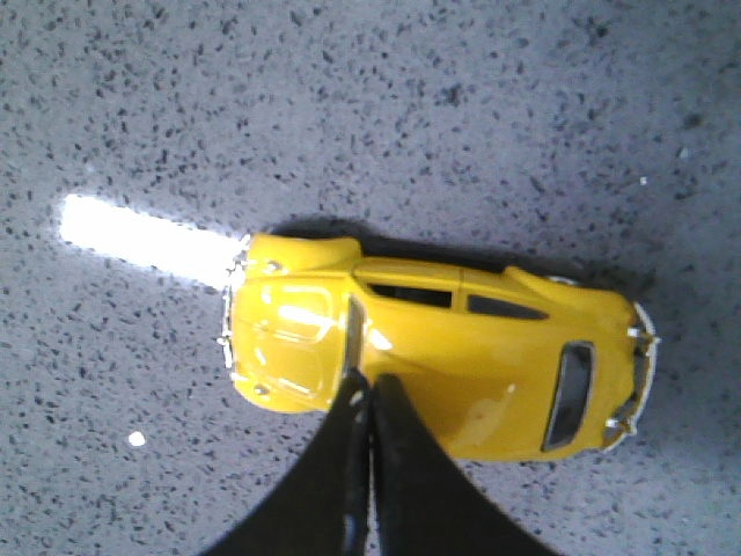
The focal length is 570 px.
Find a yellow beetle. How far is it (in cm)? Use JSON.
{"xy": [440, 360], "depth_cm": 12.3}
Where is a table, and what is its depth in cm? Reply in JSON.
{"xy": [139, 336], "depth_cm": 17.5}
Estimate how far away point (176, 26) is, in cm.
15.4
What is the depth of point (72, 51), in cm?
16.0
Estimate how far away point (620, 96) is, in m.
0.14
